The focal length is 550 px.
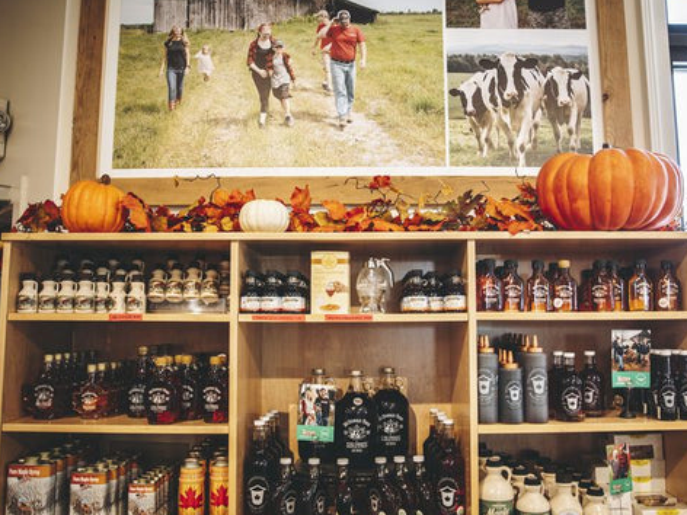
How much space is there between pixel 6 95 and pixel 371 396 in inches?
106

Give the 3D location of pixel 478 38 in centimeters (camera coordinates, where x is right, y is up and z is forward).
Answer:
(69, 111, 279)

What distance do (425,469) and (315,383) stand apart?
57cm

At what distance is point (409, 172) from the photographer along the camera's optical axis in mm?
2699

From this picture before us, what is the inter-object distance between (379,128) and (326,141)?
27 centimetres

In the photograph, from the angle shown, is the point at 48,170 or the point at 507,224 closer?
the point at 507,224

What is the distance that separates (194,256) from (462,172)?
53.3 inches

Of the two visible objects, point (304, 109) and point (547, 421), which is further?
point (304, 109)

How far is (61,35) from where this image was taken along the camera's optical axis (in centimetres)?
290

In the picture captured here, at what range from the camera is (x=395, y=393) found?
2.33 m

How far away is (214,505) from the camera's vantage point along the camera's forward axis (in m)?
2.12

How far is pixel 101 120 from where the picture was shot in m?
2.80

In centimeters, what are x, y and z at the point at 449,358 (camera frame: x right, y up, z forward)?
(48, -46, 249)

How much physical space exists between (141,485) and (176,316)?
0.66 m

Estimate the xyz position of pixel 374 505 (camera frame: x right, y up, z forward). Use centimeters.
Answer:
(12, -95, 209)

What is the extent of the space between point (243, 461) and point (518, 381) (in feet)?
3.74

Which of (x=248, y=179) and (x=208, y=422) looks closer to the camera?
(x=208, y=422)

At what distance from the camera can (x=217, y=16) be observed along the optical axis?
9.31 ft

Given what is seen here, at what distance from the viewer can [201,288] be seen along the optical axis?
2283 millimetres

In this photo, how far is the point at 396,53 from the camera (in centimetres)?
278

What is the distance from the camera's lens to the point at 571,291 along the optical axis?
223 centimetres
